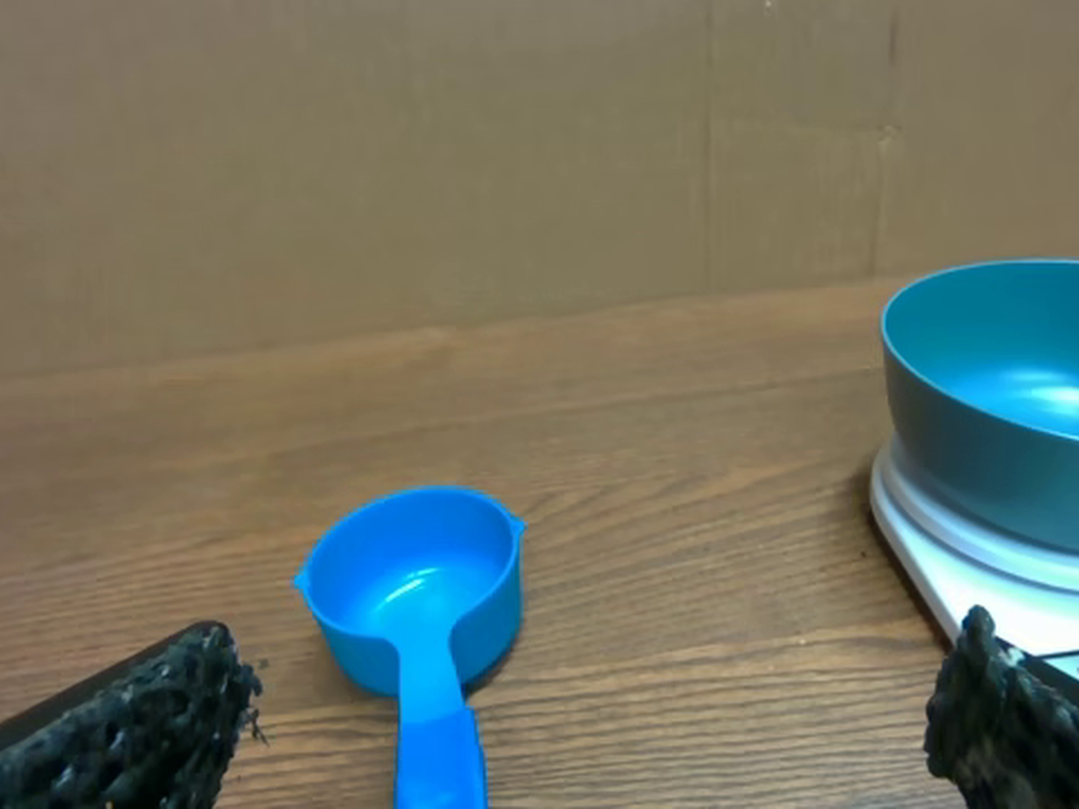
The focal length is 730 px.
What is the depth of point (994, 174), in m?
0.600
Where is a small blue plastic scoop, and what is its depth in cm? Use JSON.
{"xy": [407, 583], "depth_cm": 33.0}
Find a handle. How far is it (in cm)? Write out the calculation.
Location: (437, 760)
Edges: (399, 757), (482, 757)
Size in pixels = 482 - 399 = 83 px
True size ~ 2.5 cm
Distance from the camera = focal length * true size / size in pixels = 730 * 2.5 / 83 = 22.0 cm
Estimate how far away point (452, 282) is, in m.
0.592
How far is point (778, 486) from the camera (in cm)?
38.9
